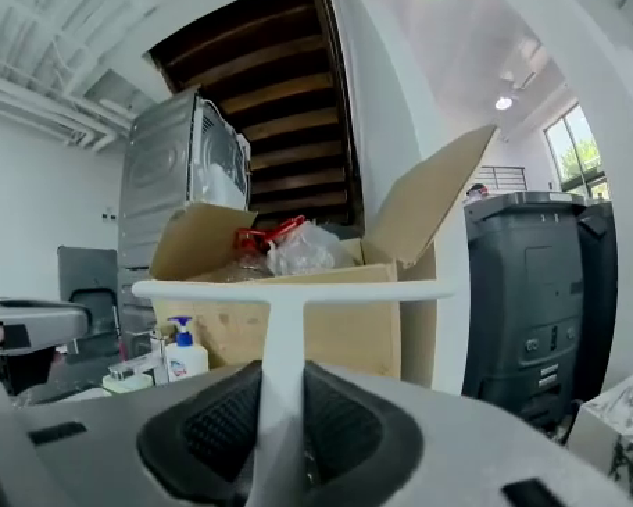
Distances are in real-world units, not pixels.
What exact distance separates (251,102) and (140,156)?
100.3 cm

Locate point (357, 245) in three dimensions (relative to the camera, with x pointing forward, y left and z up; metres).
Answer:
(0.855, -0.167, 0.034)

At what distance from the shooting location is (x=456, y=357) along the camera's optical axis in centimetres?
48.3

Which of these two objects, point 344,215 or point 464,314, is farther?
point 344,215

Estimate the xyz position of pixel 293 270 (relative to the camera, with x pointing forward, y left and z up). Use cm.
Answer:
(58.5, 6.4, -4.7)

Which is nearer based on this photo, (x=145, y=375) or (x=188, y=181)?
(x=145, y=375)

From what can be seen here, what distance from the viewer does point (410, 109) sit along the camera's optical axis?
53.4cm

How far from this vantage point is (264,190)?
2088mm

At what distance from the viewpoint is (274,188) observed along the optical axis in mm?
2072

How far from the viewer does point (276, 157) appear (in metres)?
1.829

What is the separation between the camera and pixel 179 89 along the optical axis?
1.224 metres

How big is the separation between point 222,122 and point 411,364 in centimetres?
137.6

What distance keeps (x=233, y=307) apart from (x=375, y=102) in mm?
1120

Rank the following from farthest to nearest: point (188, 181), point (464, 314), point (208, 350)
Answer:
1. point (188, 181)
2. point (464, 314)
3. point (208, 350)

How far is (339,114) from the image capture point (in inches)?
57.09

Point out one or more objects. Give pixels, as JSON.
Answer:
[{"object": "squeegee", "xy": [283, 306]}]

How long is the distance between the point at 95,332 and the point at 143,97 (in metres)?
2.326

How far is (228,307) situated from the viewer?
336 millimetres
